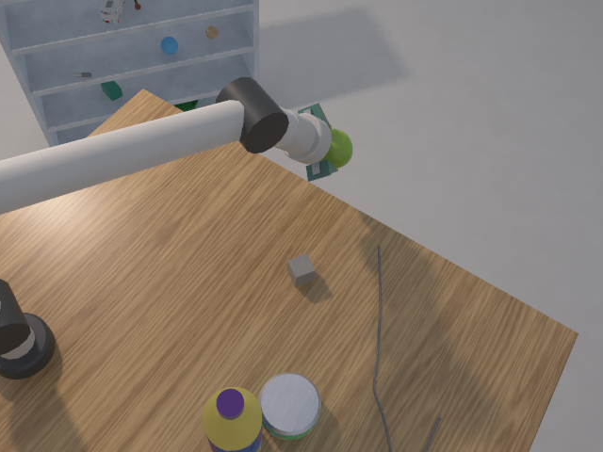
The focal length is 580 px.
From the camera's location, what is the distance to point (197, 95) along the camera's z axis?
2058 mm

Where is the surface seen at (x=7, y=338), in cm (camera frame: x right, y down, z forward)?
(-36.6, 14.0, 71.4)

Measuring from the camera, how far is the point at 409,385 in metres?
0.83

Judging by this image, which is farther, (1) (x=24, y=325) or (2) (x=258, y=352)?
(2) (x=258, y=352)

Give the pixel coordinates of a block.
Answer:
(301, 269)

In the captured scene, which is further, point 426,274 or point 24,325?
point 426,274

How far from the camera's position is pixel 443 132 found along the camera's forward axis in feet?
7.49

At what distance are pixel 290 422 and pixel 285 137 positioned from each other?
379 millimetres

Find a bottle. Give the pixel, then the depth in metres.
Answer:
(233,421), 0.629 metres

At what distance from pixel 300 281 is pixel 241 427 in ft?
0.97

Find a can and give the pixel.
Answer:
[289,405]

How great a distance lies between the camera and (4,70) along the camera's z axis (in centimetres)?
232.2

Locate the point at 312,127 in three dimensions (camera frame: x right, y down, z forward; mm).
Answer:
(15, -141, 832)

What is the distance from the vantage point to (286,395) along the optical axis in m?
0.78

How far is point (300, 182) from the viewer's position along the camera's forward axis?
1.01 meters

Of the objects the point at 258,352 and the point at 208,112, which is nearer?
the point at 208,112

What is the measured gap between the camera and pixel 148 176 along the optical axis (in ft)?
3.28

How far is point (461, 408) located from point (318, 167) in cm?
40.1

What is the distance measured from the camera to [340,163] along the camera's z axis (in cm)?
91.5

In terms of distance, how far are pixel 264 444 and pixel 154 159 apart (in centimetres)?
40.6
